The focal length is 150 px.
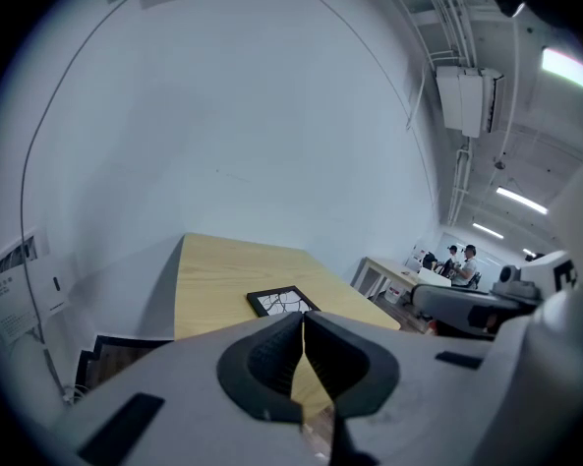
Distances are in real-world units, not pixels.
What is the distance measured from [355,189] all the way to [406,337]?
94.2 centimetres

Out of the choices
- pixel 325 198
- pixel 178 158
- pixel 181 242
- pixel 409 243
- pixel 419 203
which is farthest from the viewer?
pixel 409 243

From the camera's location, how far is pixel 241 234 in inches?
23.75

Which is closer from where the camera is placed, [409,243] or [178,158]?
[178,158]

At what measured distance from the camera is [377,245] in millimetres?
1330

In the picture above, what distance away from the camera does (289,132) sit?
0.543 metres

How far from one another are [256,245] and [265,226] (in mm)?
93

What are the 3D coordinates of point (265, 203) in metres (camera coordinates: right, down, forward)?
(-0.108, -0.122, 0.613)

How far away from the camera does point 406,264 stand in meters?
2.516

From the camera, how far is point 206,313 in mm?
232

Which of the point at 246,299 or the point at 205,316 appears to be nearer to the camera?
the point at 205,316

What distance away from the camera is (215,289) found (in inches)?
11.70

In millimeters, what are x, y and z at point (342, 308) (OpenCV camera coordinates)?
(151, 226, 398)

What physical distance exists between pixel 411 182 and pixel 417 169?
211mm

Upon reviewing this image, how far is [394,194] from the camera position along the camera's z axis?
1.181m

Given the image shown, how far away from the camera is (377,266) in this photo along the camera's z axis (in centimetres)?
117.6

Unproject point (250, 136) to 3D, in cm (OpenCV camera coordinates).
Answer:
(-15.3, -35.3, 48.1)

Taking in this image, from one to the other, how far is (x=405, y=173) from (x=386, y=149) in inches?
19.90

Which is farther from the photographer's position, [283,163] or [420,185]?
[420,185]

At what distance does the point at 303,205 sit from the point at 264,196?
204 mm

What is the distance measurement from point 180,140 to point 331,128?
645 millimetres

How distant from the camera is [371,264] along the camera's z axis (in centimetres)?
121.5

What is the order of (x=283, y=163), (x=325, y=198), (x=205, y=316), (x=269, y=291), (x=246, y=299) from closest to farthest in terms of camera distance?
1. (x=205, y=316)
2. (x=246, y=299)
3. (x=269, y=291)
4. (x=283, y=163)
5. (x=325, y=198)
